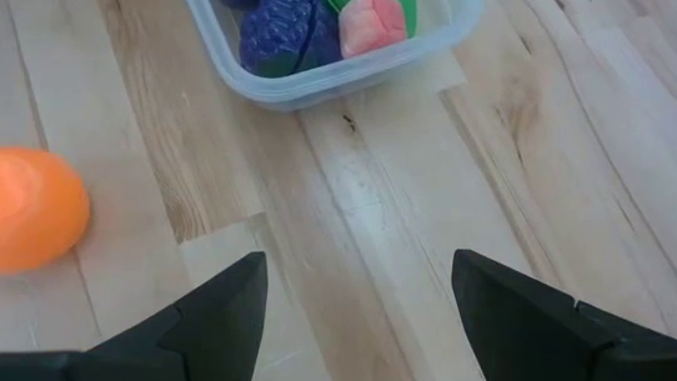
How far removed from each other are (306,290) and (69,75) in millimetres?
165

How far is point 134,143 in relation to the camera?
19.9cm

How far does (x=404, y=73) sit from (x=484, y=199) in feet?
0.266

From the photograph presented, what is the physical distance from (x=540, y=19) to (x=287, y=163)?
0.579 ft

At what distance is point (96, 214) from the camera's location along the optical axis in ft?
0.615

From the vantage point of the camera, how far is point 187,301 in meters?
0.074

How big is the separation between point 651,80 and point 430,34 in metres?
0.161

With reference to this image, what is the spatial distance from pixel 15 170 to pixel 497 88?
0.233 metres

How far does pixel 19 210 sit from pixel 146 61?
0.103 metres

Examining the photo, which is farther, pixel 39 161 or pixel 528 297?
pixel 39 161

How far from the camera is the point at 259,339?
0.094 m

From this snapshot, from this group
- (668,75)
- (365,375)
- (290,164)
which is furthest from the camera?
(668,75)

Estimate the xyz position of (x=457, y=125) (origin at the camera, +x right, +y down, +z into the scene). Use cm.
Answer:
(6.4, -3.5, 22.2)

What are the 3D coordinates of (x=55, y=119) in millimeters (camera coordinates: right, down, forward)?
(-142, -36, 198)

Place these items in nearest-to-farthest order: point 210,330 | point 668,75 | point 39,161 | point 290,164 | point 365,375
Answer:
1. point 210,330
2. point 39,161
3. point 365,375
4. point 290,164
5. point 668,75

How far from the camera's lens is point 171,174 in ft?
0.646

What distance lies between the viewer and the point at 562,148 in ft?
0.740

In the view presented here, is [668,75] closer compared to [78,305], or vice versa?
[78,305]

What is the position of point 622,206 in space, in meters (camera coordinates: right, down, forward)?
(0.151, 0.009, 0.220)

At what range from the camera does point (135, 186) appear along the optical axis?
0.634ft

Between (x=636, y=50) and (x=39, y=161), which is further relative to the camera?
(x=636, y=50)

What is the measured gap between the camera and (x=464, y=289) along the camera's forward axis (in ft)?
0.327

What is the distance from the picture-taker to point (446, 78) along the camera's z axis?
0.754 ft
